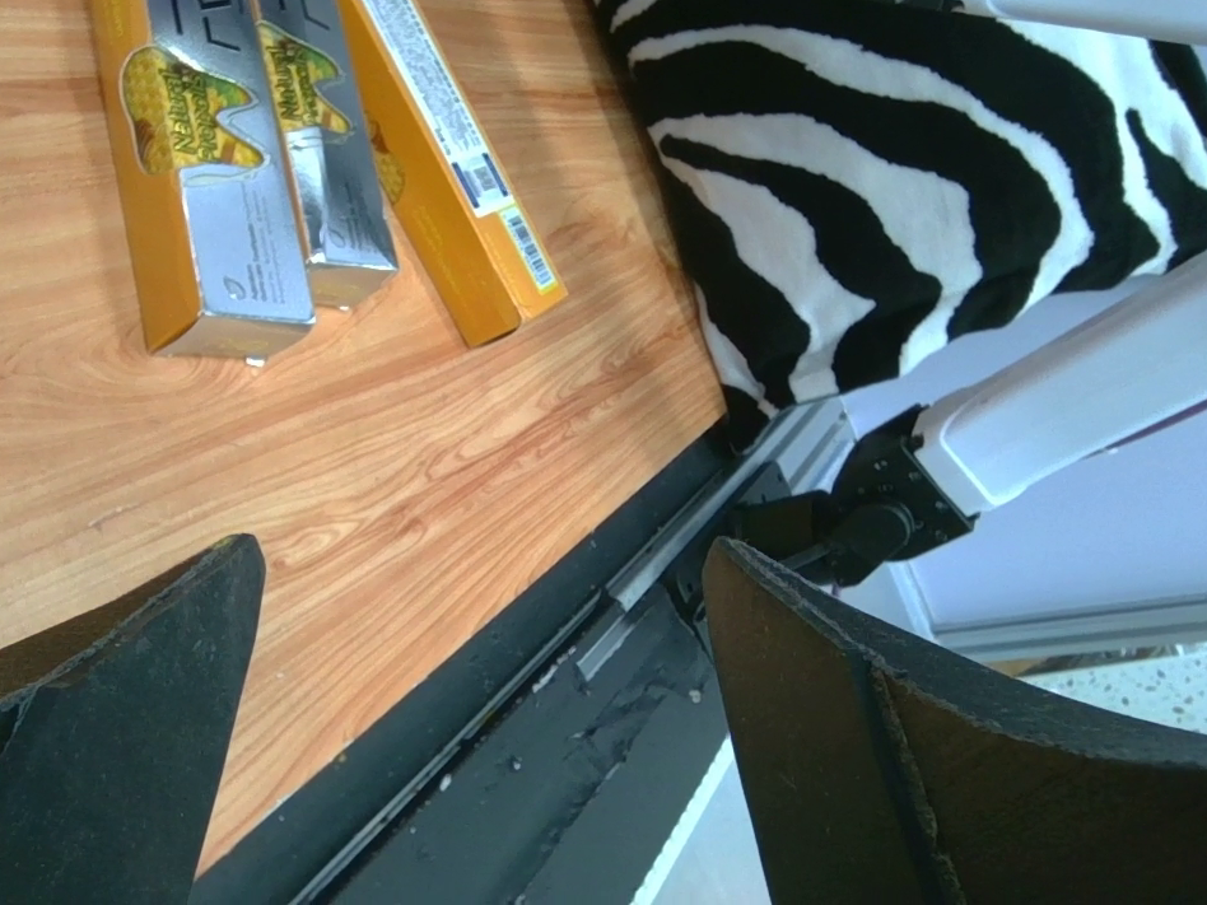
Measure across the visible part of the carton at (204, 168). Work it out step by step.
Actual size ≈ 6.1 cm
Edges: (119, 183), (283, 155)
Size in pixels = √((283 − 119)² + (183 − 155)²) = 166 px
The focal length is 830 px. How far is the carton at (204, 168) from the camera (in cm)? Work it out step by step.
Distance = focal length × actual size / size in pixels = 830 × 6.1 / 166 = 30.5 cm
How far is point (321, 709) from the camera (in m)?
0.313
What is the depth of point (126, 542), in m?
0.277
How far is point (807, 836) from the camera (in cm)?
10.3
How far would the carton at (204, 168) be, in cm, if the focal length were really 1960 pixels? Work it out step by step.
Distance = focal length × actual size / size in pixels = 1960 × 6.1 / 166 = 72.0 cm
